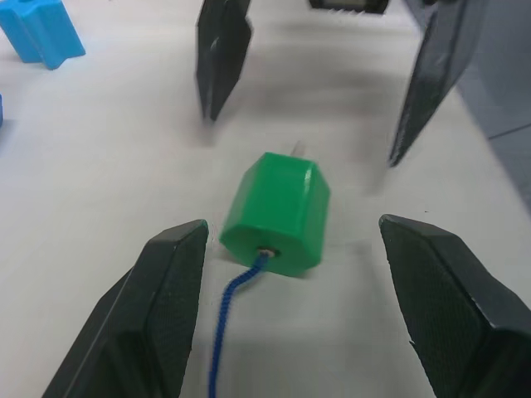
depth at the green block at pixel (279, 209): 0.093 m
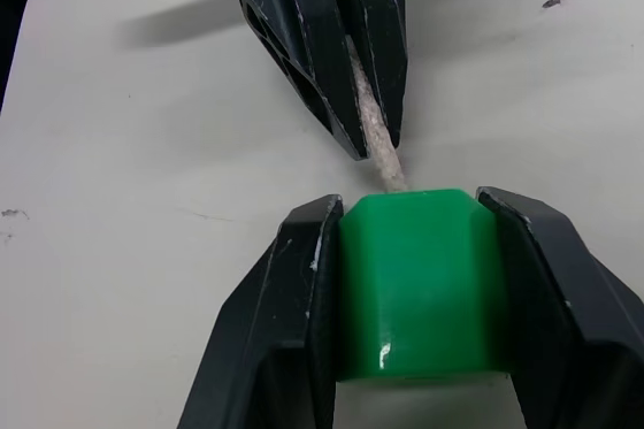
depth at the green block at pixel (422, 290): 0.071 m
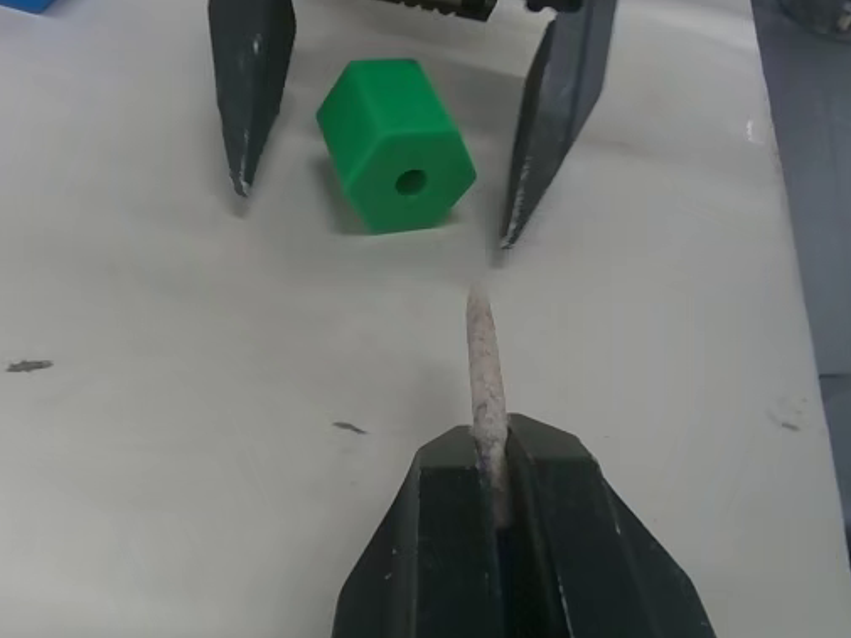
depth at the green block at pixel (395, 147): 0.143 m
